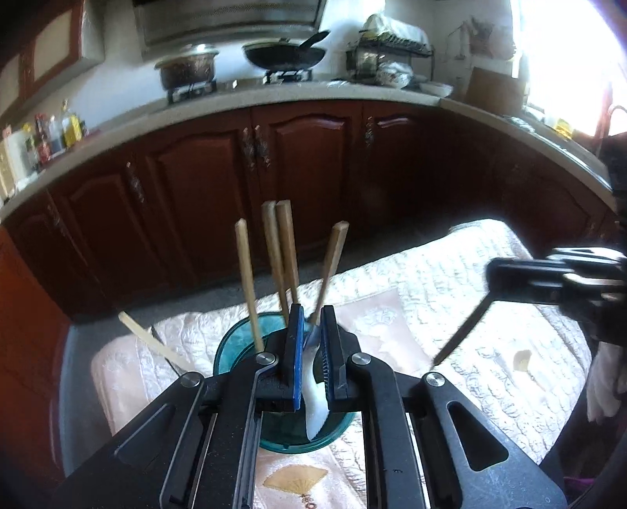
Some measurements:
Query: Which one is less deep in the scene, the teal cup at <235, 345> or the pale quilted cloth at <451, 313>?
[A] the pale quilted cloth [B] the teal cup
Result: B
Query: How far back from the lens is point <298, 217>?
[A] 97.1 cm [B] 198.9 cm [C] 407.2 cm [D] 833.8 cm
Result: A
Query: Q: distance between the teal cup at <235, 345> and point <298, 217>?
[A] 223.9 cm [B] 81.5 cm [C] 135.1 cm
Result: B
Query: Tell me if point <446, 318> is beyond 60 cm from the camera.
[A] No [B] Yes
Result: A
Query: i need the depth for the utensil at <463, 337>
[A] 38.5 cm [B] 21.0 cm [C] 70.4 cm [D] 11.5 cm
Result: D
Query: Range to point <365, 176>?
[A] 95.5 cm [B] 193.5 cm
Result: A
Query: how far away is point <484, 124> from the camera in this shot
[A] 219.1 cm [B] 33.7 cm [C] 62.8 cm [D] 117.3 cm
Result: C
